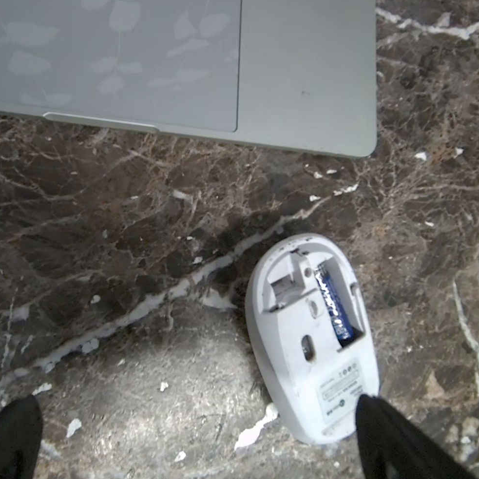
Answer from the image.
What's the straight-line gap from fingertip to the white wireless mouse at (x=309, y=338), in mm? Answer in JSON. Answer: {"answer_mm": 77}
